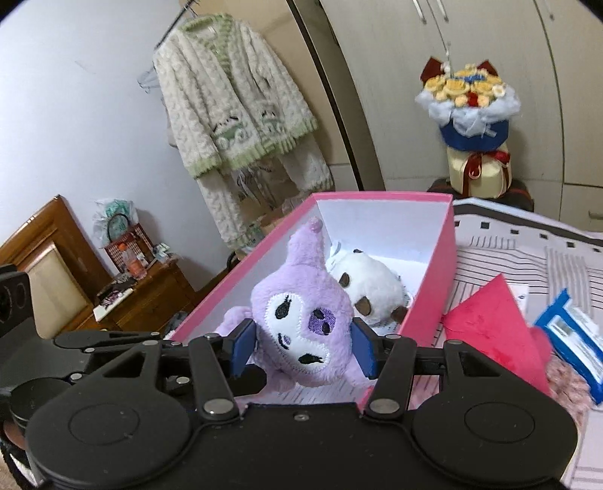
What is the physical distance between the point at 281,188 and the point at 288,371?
142.6 cm

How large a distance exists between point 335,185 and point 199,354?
1326mm

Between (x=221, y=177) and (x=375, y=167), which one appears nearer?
(x=221, y=177)

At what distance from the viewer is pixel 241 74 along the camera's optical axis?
2.892ft

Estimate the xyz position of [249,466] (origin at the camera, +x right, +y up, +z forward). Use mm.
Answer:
(-9, -36, 39)

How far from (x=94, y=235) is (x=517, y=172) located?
6.023 feet

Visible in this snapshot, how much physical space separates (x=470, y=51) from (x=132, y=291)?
150.6 cm

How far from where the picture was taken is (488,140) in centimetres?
51.9

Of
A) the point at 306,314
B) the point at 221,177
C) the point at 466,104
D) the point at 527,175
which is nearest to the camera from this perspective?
the point at 306,314

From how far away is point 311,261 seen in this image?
151mm

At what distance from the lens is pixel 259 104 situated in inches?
37.73

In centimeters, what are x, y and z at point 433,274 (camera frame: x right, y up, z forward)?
(11.5, -1.1, 22.6)

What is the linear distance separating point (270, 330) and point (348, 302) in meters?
0.043

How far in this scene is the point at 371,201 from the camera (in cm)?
34.9

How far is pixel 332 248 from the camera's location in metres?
0.449

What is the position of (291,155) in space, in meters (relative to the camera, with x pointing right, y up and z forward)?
(-0.039, 0.477, 1.196)

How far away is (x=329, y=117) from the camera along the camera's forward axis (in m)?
1.099

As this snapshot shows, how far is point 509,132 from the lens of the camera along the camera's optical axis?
0.627m

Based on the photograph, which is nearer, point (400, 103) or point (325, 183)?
point (400, 103)

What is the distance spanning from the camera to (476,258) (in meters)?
0.337

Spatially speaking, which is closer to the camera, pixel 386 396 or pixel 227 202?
pixel 386 396

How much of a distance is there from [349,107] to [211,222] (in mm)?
1026

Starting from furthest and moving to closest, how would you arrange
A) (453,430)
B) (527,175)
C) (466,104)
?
(527,175) → (466,104) → (453,430)
